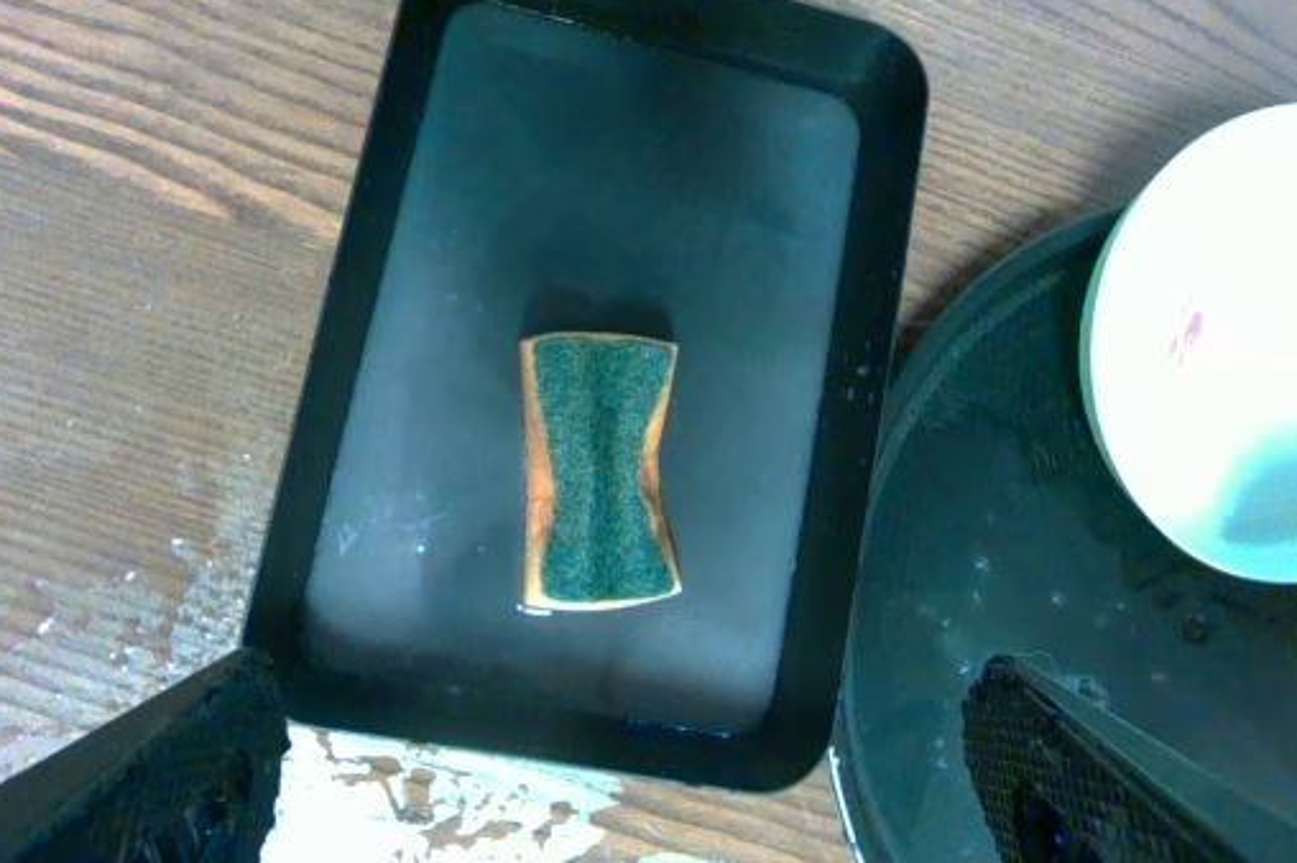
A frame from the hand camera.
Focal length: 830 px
In the real world, the longest dimension of the green scouring sponge is about 3.6 in.
For the green scouring sponge, the width is 1.8 in.
The green scouring sponge is at a depth of 10.9 in.
